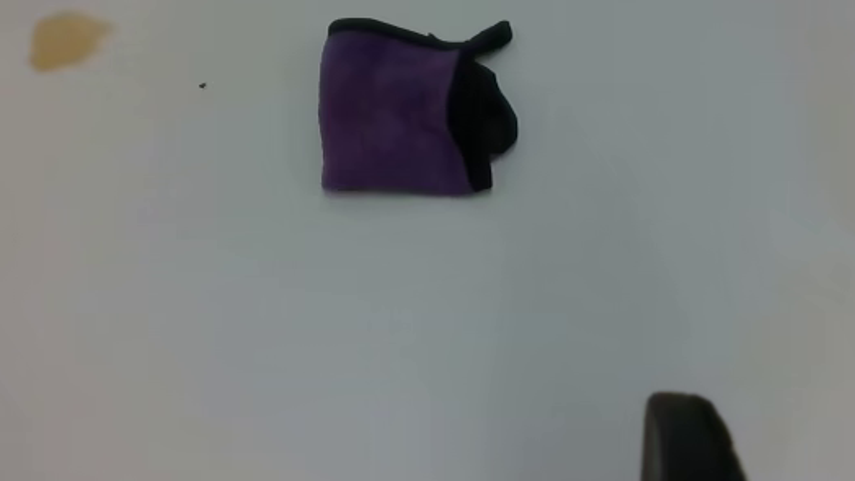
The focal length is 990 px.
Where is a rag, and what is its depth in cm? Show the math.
Pixel: (415, 110)
Edge pixels: (318, 105), (512, 110)
Span in the image = √((512 − 318)² + (110 − 105)²) = 194 px
Real span ≈ 11.2 cm
Distance = focal length × real span / span in the image = 990 × 11.2 / 194 = 57.2 cm
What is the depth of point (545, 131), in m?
0.58
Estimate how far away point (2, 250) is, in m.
0.53
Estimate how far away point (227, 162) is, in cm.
56.5
